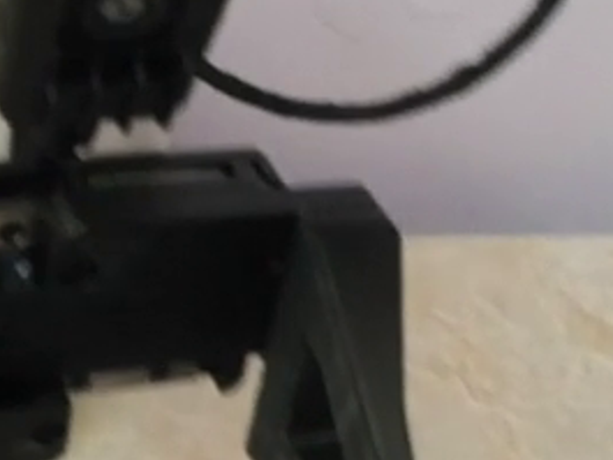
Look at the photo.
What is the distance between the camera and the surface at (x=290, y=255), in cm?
around 23.7 cm

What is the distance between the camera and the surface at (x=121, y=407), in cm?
around 60.3 cm

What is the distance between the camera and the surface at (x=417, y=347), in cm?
around 65.3 cm

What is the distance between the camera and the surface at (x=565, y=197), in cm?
around 78.7 cm

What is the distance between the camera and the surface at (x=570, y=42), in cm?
around 71.8 cm

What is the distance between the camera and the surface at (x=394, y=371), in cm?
around 22.2 cm

